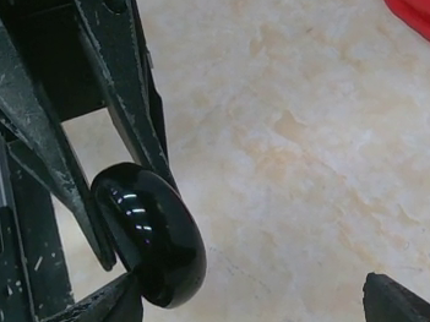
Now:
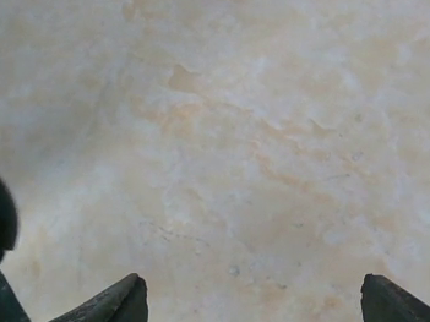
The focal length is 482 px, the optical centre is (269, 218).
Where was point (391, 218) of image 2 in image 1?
out of view
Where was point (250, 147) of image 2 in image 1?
[335, 211]
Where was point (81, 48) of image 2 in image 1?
[201, 65]
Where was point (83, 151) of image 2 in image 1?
[176, 161]
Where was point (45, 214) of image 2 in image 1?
hidden
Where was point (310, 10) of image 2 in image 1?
[425, 103]
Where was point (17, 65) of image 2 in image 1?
hidden
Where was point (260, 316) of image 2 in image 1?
out of view
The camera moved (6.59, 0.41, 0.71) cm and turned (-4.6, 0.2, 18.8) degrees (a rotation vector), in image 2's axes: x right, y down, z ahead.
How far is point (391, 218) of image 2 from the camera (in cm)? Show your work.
Match in image 1: out of view, so can't triangulate
Depth ≈ 39.9 cm
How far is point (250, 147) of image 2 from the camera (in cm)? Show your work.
Match in image 1: (335, 211)
Lens distortion: small
Without the rotation = (335, 211) rotated by (4.6, -0.2, -18.8) degrees = (322, 152)
Shift in x = 322 − 250 = 72 px
Pixels from centre = 322 − 269 = 53 px
Depth = (focal length × move right − pixels from centre × move ahead) / shift = (482 × 6.59 − 53 × 0.71) / 72 = (3176.38 − 37.63) / 72 = 3138.75 / 72 = 43.6 cm
